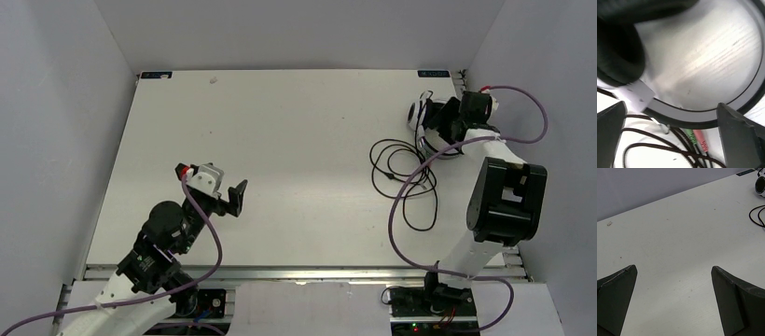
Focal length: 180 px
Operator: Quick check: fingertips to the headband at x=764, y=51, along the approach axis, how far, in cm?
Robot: Roughly 6.7 centimeters
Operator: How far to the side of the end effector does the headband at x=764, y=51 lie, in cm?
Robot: Right: 9.5 centimeters
